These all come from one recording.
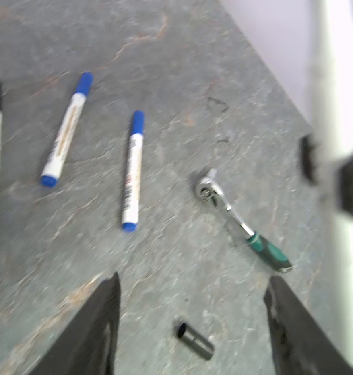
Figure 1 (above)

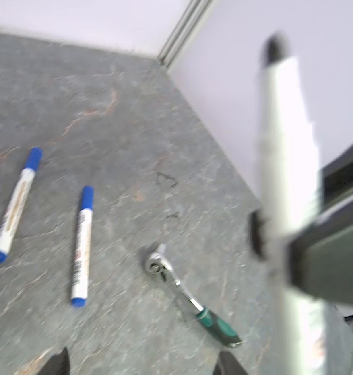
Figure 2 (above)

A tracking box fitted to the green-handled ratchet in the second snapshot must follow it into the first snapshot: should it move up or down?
up

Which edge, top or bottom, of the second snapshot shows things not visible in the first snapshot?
top

